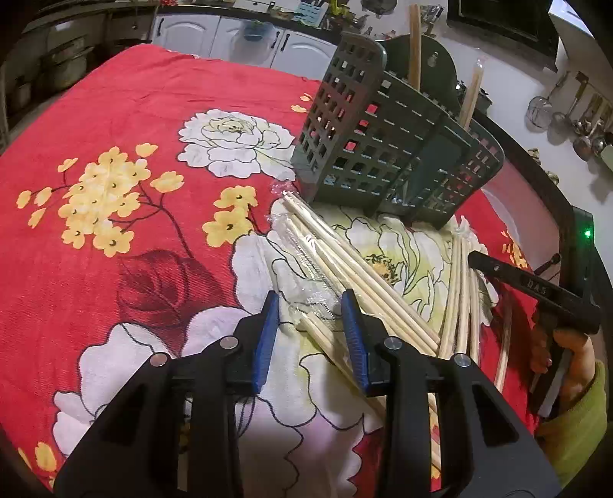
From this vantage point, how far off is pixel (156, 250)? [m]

0.103 m.

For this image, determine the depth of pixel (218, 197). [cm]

13.8 cm.

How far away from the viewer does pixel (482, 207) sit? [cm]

34.5 cm.

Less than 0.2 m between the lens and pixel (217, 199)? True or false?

True.

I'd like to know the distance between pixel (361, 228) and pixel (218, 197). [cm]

10.2 cm.

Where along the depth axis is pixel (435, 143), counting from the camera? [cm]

14.0 cm.

